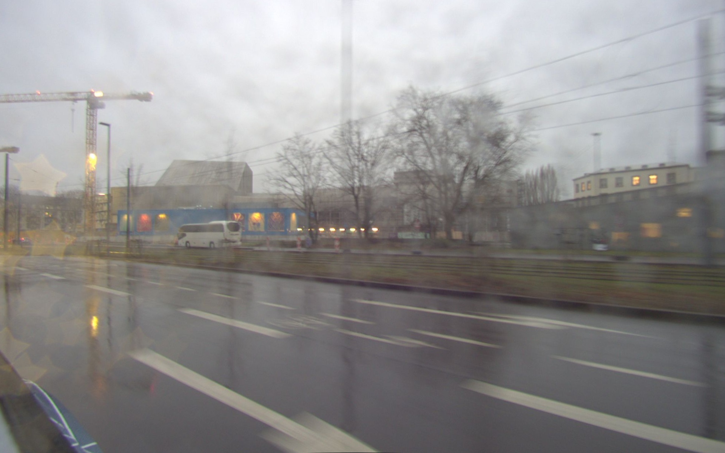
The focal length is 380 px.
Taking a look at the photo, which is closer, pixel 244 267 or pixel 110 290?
pixel 110 290

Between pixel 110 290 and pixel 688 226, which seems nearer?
pixel 110 290

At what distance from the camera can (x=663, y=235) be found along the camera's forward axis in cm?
3190

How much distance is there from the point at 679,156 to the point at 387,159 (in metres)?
28.9

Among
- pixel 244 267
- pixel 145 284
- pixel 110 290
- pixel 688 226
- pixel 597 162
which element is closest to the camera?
pixel 110 290

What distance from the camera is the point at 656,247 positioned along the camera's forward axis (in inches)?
1268

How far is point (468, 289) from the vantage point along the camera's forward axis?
8.62m

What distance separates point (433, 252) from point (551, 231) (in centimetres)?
1245

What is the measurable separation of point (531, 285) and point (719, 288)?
389 cm

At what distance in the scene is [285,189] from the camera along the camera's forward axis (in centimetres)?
5017

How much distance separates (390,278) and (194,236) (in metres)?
48.3

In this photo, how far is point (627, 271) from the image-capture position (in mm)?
13145

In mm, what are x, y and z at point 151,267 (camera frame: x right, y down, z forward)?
(-9879, 1956, 18160)

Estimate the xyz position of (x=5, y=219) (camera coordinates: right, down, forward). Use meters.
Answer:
(-36.61, -0.55, 39.20)

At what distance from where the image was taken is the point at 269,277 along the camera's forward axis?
40.9ft

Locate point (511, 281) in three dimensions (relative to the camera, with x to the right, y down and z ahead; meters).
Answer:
(3.99, 1.40, 9.69)

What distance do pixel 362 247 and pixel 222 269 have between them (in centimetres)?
3207

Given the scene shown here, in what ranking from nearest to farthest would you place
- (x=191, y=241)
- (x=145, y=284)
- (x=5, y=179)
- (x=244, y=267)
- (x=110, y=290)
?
(x=110, y=290), (x=145, y=284), (x=244, y=267), (x=5, y=179), (x=191, y=241)

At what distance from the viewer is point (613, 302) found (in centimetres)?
676

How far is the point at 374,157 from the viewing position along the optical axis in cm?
4854

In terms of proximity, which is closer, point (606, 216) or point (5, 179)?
point (606, 216)

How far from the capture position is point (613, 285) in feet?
31.1

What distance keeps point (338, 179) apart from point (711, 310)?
44435 mm
